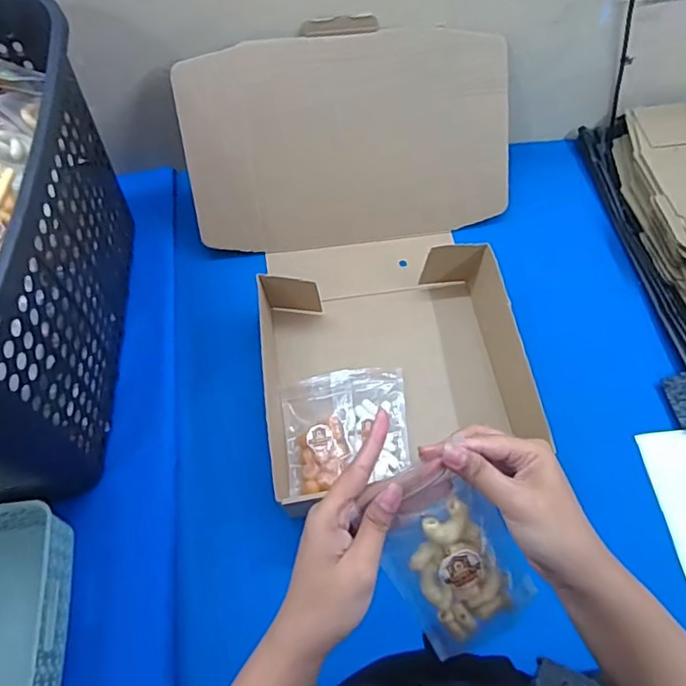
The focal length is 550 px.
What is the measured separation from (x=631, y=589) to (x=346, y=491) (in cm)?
20.4

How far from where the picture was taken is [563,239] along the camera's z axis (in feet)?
2.860

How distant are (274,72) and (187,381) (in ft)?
1.498

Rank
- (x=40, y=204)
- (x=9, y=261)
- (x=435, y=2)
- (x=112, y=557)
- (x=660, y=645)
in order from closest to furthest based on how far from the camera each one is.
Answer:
1. (x=660, y=645)
2. (x=9, y=261)
3. (x=40, y=204)
4. (x=112, y=557)
5. (x=435, y=2)

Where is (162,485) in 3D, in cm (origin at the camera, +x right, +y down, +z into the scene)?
(-22.7, 17.8, 70.5)

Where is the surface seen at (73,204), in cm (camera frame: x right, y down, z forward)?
(-29.9, -15.4, 60.9)

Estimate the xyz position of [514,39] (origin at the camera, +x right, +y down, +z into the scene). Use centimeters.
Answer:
(25.1, -44.5, 79.2)

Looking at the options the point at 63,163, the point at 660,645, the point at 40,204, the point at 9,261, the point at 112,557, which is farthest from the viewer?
the point at 112,557

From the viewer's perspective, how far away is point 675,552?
2.174ft

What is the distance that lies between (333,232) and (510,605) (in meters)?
0.616

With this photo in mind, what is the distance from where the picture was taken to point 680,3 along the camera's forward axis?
0.768 metres

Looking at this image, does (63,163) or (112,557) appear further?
(112,557)

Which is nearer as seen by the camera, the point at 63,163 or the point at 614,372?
the point at 63,163

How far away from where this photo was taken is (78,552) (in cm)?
67.1

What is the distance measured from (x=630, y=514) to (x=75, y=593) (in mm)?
673

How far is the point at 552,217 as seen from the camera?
883 millimetres

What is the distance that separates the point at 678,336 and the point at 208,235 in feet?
2.308

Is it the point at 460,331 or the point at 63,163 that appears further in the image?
the point at 460,331

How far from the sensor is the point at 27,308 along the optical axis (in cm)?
50.6

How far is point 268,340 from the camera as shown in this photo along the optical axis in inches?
31.09

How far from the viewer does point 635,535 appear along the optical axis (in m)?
0.689

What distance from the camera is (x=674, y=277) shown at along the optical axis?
0.812 meters

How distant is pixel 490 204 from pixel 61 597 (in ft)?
2.547
